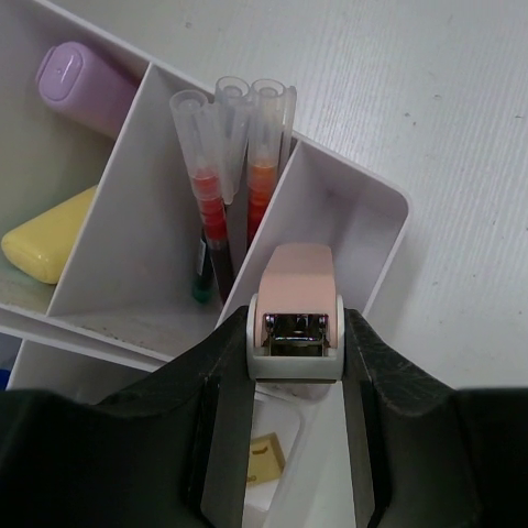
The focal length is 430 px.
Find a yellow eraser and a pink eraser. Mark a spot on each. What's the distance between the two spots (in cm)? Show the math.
Yellow eraser: pixel (36, 246), depth ≈ 14.2 cm
Pink eraser: pixel (80, 87), depth ≈ 13.9 cm
Gap across the image ≈ 5.4 cm
Depth gap = 14.2 - 13.9 = 0.3 cm
Distance = √(gap across the image² + depth gap²) = √(5.4² + 0.3²) = 5.4 cm
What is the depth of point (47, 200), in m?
0.174
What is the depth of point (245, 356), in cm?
9.8
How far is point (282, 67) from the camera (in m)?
0.249
